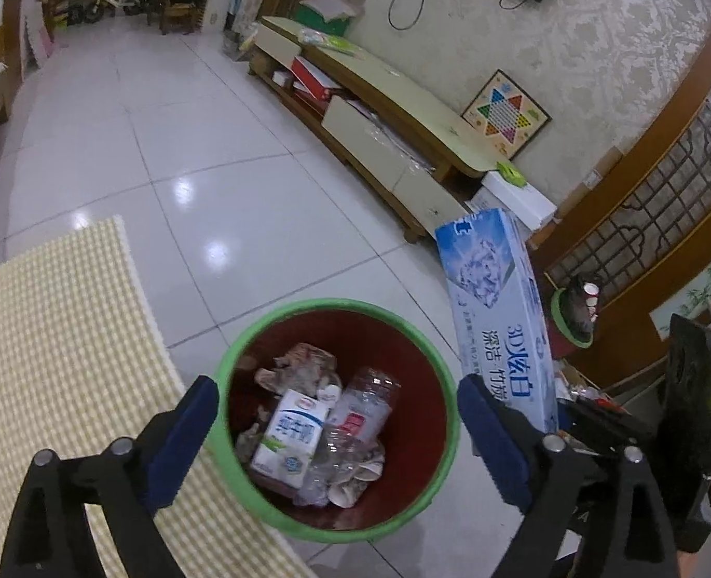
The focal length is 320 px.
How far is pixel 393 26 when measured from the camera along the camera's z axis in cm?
121.4

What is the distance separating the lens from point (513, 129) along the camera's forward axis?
3.513 ft

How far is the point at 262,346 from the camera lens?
0.997ft

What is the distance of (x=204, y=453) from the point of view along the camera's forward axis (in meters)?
0.22

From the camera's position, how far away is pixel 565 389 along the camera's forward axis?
3.236 ft

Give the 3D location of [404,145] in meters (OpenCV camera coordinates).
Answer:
(0.185, -0.527, 1.089)

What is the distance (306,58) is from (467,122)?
0.80 m

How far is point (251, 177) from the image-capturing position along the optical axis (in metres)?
1.08

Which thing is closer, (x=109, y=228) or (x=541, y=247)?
(x=109, y=228)

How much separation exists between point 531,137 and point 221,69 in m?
1.79

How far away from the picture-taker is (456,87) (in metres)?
1.18

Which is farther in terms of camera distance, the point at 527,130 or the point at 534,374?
the point at 527,130

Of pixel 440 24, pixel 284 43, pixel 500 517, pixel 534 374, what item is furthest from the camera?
pixel 284 43

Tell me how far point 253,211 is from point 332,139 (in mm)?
554

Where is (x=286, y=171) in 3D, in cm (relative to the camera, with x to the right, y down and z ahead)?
(-26.5, -46.1, 117.0)

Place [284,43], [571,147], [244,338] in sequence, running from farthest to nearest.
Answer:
[284,43] > [571,147] > [244,338]

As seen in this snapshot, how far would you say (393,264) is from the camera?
111.1 cm

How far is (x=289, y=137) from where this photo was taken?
1.32 m

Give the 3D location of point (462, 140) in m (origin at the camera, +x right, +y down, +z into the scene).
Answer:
(0.390, -0.530, 1.016)

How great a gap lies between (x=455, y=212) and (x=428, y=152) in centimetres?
22.4

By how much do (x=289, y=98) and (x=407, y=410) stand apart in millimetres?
1565

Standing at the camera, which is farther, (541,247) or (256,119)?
(256,119)

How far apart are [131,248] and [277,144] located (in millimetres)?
777
